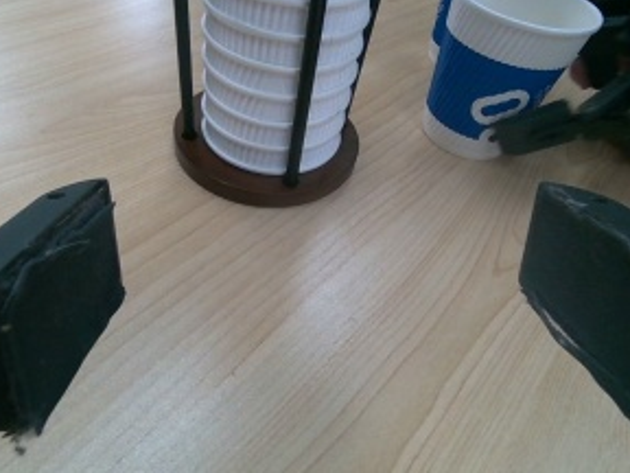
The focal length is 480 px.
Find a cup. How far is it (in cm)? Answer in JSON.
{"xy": [521, 25], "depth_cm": 24.2}
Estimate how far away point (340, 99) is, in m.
0.240
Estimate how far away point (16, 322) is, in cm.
6.7
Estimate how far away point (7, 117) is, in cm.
27.4
